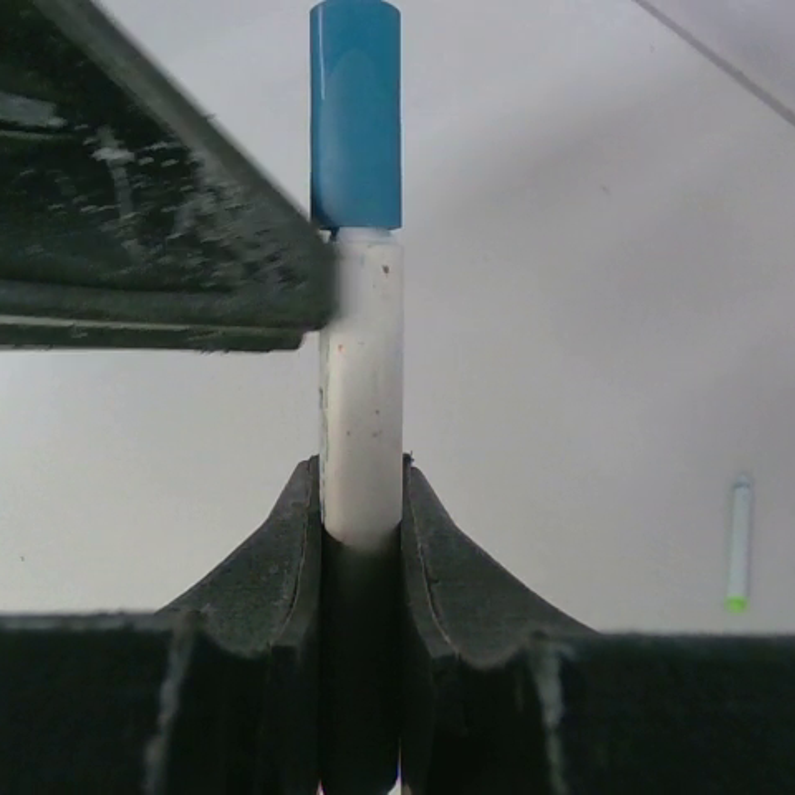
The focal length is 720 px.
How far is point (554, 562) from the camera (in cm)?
40.1
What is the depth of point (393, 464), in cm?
10.3
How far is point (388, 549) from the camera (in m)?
0.10
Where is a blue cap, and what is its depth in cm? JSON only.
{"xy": [338, 40], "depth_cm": 9.4}
